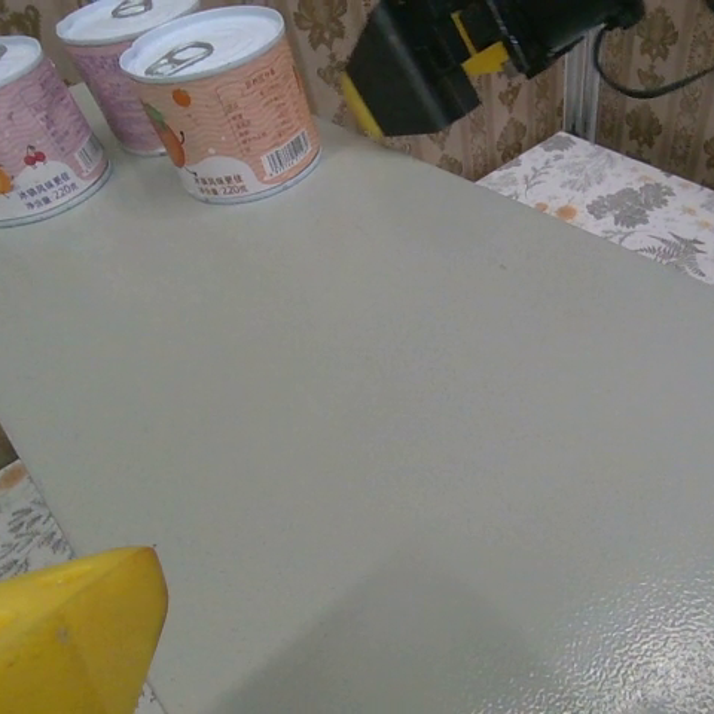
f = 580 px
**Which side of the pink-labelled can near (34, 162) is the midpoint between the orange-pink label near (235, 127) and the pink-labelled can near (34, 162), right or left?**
right

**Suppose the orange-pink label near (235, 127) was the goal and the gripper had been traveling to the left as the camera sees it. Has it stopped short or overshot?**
stopped short

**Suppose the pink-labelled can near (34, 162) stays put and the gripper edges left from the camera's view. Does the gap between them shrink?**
yes

